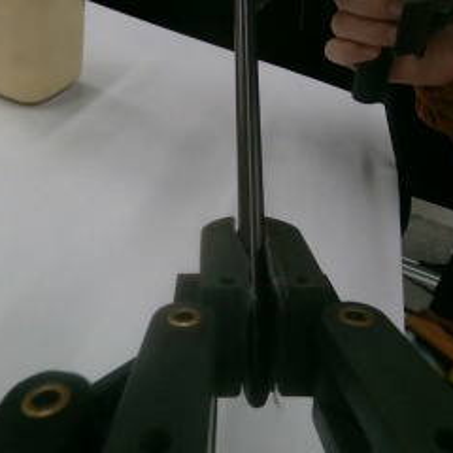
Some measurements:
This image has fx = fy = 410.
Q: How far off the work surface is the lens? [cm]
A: 18.2 cm
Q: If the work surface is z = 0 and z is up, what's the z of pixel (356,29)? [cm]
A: 12.2 cm
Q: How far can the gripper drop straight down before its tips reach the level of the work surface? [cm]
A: 10.6 cm
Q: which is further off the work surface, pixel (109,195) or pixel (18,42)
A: Pixel (18,42)
